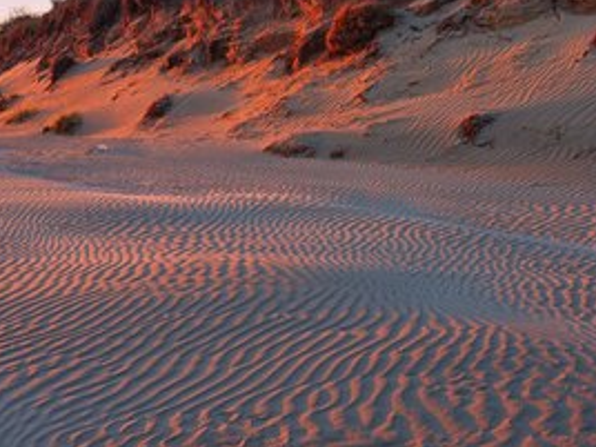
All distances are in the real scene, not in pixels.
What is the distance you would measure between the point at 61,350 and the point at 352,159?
10.8m

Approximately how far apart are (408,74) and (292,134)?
10.9 ft

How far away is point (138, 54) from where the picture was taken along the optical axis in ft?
88.8

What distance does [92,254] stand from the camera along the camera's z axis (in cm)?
860

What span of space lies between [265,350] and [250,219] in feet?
15.1

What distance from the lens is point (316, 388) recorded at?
5.32 m

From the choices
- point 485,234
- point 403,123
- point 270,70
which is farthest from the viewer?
point 270,70

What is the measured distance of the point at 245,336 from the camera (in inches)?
244

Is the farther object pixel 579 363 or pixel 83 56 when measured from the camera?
pixel 83 56

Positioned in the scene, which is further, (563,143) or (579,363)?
(563,143)

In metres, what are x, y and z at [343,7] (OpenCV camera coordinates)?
(1.16, -5.55, 21.89)

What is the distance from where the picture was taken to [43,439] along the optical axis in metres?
4.58

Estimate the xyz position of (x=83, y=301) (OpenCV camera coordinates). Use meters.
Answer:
(-1.76, 0.64, 6.98)

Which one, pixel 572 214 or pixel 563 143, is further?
pixel 563 143

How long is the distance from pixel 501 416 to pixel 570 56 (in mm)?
14009

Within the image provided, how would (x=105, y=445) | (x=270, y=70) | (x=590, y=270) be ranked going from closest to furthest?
(x=105, y=445) → (x=590, y=270) → (x=270, y=70)

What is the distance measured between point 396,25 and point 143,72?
29.1 feet

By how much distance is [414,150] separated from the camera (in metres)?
16.1

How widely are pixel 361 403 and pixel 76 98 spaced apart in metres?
22.6

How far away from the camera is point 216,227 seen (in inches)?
392

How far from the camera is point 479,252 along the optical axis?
894 cm

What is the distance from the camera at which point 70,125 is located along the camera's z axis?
73.8 ft

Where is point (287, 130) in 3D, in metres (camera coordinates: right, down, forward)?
(-0.23, -2.03, 18.53)
